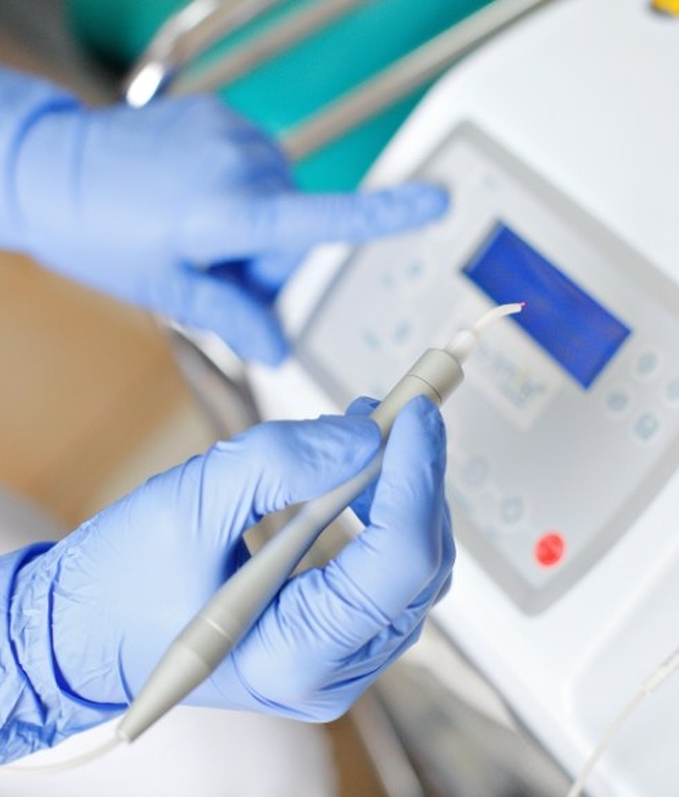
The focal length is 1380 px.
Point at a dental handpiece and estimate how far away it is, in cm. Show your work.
Location: (286, 548)
Opposite edges: (121, 739), (519, 303)
Size in pixels = √((519 − 121)² + (739 − 303)²) = 590 px
True size ≈ 17.9 cm
Depth = focal length × true size ÷ size in pixels = 1380 × 17.9 ÷ 590 = 41.9 cm
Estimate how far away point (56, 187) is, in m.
0.60
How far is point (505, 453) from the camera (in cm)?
49.2
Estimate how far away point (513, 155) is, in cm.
51.3
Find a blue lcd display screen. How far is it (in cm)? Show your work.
Location: (548, 305)
Opposite edges: (483, 244), (607, 361)
Size in pixels = √((607 − 483)² + (361 − 244)²) = 170 px
True size ≈ 6.0 cm
Depth = focal length × true size ÷ size in pixels = 1380 × 6.0 ÷ 170 = 48.7 cm
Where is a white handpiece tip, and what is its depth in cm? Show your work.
Location: (477, 328)
Opposite edges: (450, 353), (524, 302)
Size in pixels = √((524 − 450)² + (353 − 302)²) = 90 px
True size ≈ 2.9 cm
Depth = focal length × true size ÷ size in pixels = 1380 × 2.9 ÷ 90 = 44.5 cm
